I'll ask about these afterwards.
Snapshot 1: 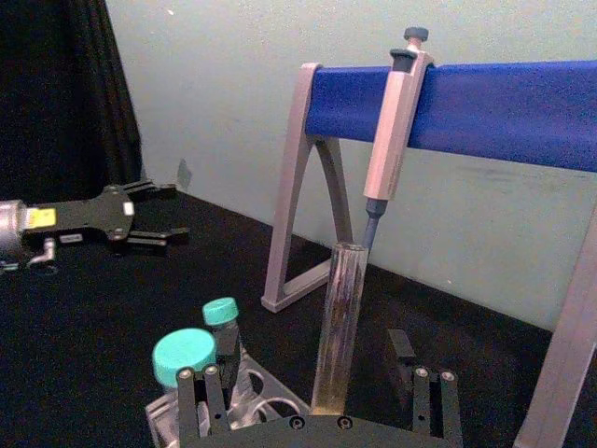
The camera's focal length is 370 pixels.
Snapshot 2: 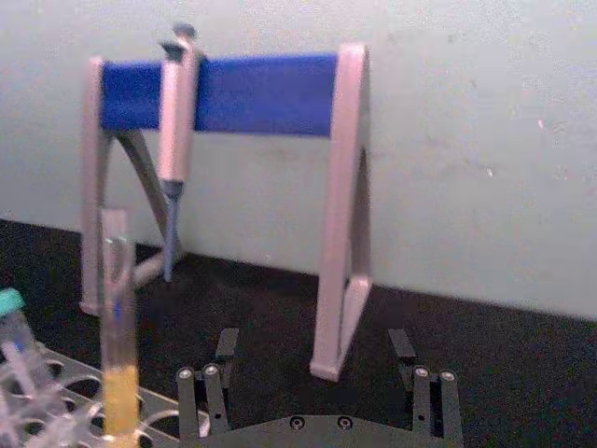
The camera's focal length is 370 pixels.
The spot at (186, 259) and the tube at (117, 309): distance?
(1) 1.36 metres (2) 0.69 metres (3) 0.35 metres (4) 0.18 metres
(3)
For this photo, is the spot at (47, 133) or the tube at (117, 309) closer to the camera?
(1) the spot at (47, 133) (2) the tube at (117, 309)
(2)
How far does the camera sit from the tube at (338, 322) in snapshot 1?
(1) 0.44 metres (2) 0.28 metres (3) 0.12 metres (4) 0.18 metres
(4)
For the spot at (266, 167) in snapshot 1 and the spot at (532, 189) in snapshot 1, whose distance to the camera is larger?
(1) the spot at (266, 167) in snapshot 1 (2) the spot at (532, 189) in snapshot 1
(1)
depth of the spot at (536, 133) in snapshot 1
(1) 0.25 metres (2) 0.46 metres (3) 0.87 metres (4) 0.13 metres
(1)
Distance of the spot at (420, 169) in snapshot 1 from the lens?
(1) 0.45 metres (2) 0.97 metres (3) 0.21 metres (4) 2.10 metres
(1)
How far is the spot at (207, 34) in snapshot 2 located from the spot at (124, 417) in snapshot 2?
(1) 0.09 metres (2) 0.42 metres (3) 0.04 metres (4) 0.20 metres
(2)
